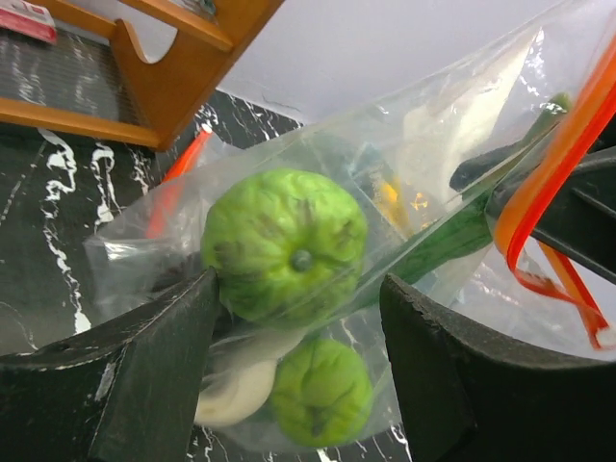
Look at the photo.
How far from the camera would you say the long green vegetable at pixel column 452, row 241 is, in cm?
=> The camera is 16.9 cm from the long green vegetable at pixel column 452, row 241.
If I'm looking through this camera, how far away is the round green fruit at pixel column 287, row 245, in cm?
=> Approximately 15.1 cm.
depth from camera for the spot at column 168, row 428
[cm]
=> It's about 9.7 cm away.
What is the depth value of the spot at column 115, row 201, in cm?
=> I'd say 35.2 cm.
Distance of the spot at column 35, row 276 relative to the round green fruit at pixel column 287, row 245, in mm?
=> Roughly 221 mm in a straight line.
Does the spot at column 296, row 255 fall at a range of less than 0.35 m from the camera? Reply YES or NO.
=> YES
